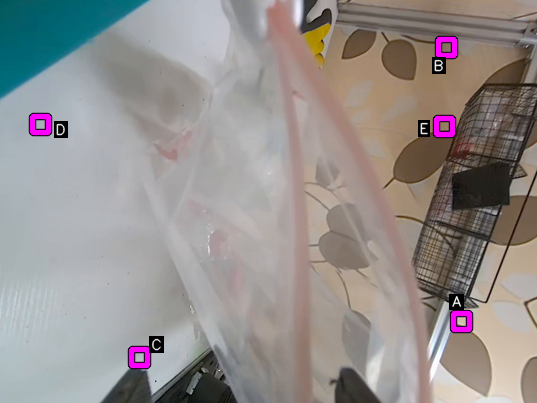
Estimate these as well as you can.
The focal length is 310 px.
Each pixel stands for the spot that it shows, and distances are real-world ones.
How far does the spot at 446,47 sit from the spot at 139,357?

roughly 0.827 m

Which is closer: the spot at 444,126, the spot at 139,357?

the spot at 139,357

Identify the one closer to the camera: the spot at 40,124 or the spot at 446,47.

the spot at 40,124

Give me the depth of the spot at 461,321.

roughly 0.705 m

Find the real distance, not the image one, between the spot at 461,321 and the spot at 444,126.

roughly 0.396 m

